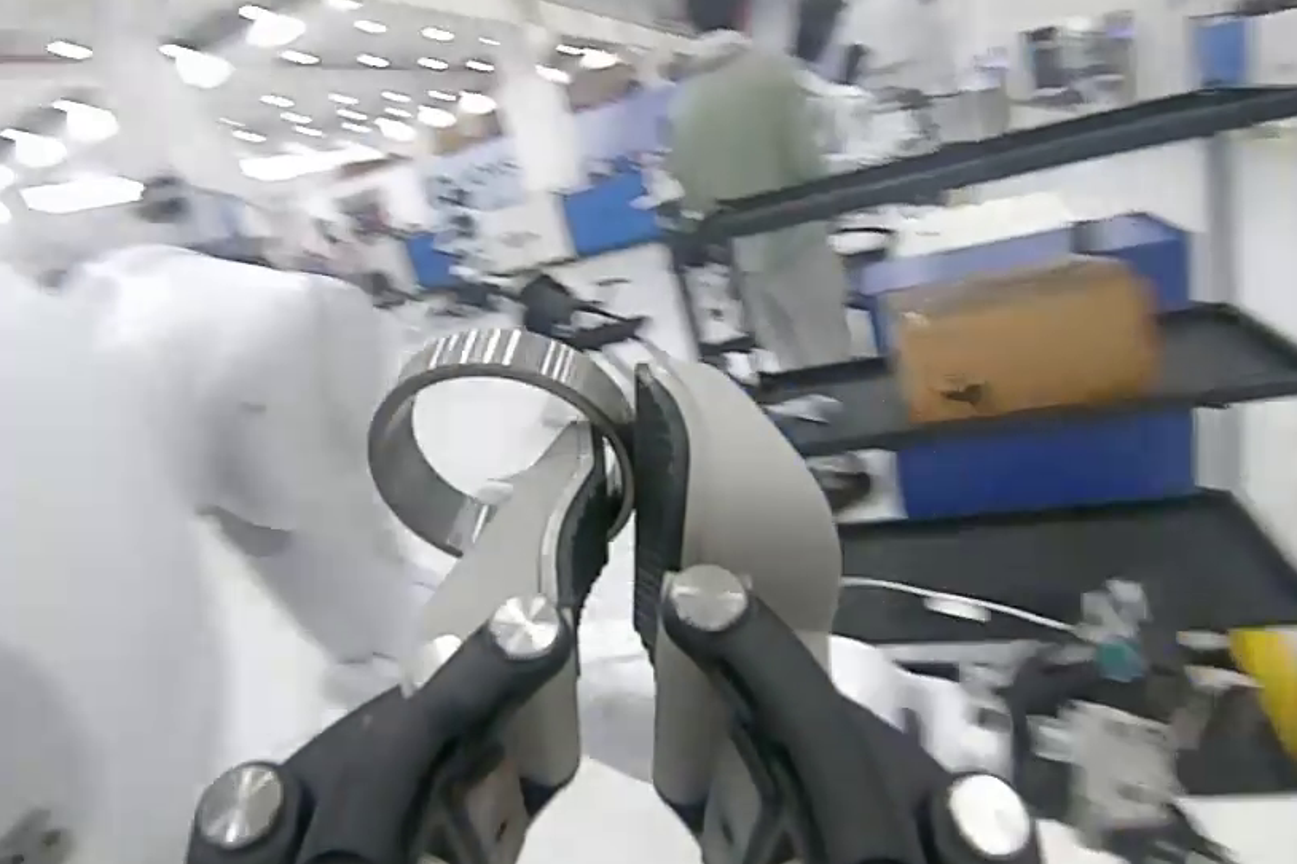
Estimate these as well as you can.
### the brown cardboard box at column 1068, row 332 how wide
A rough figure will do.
Roughly 189 mm.

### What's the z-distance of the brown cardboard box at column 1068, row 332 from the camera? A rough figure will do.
Roughly 974 mm.

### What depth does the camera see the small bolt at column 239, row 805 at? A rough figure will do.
Roughly 70 mm.

